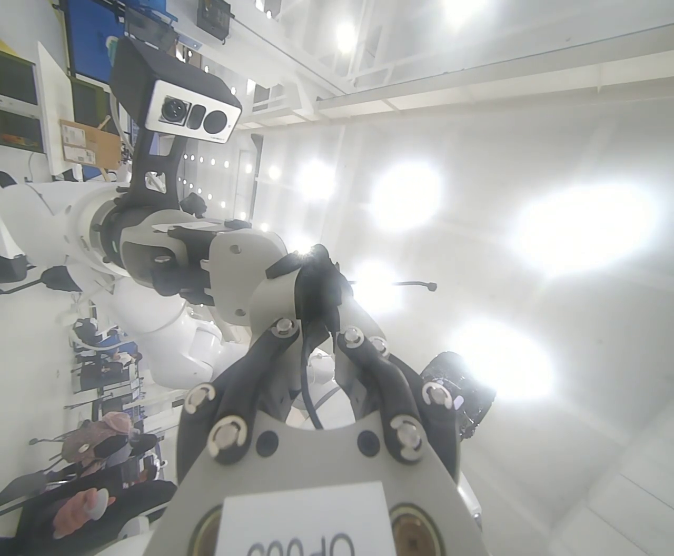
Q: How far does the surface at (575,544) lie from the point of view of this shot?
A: 3.38 metres
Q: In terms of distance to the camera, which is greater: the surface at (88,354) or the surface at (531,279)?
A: The surface at (88,354)
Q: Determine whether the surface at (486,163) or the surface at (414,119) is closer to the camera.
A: The surface at (486,163)
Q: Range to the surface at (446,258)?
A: 3.66 metres
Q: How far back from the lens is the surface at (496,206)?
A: 3.19 metres
